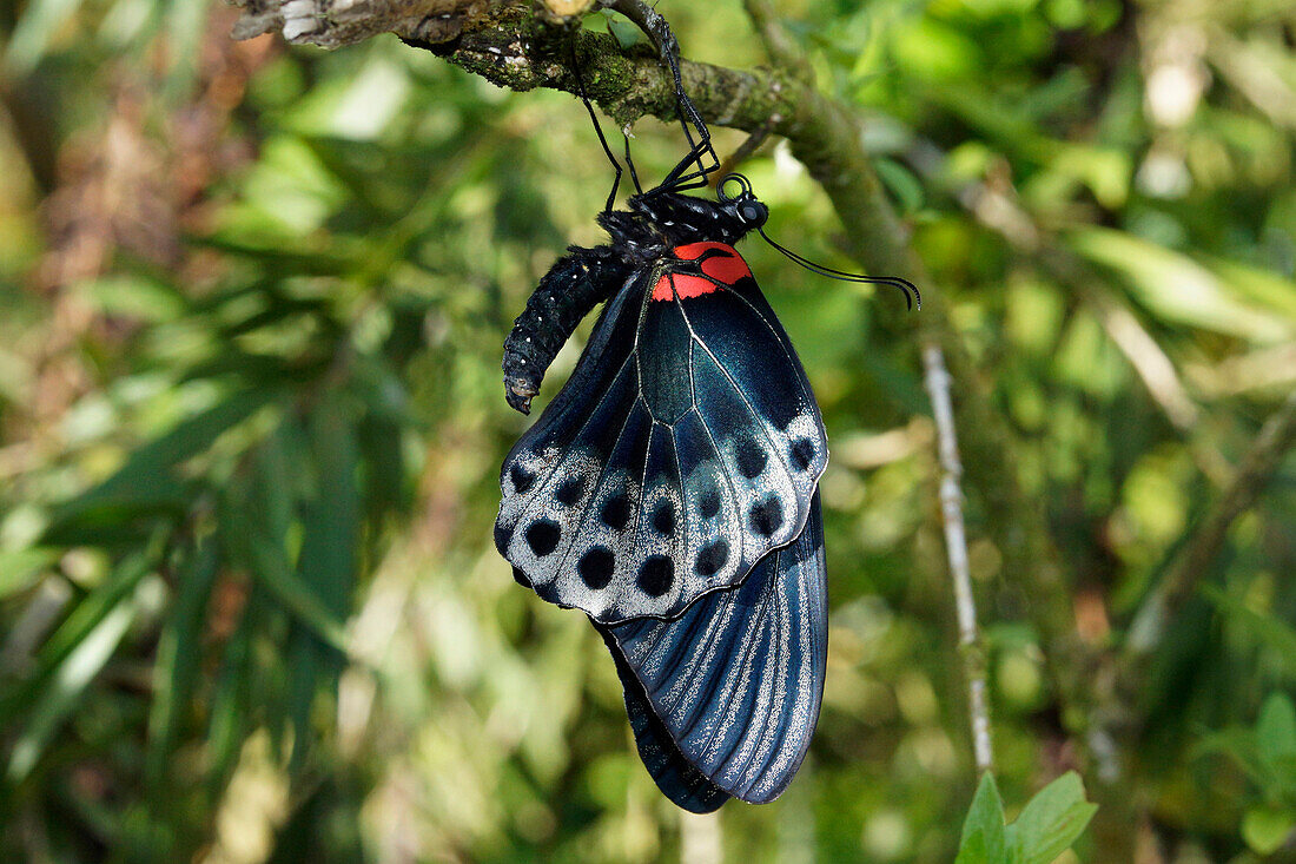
- camera-nearest of the black butterfly at (x=676, y=485) and the green leaf at (x=324, y=559): the black butterfly
- pixel (x=857, y=708) vs the dried stick at (x=958, y=555) closest: the dried stick at (x=958, y=555)
- Euclidean the dried stick at (x=958, y=555)–the black butterfly at (x=676, y=485): 1.9 inches
- depth to pixel (x=711, y=686): 7.6 inches
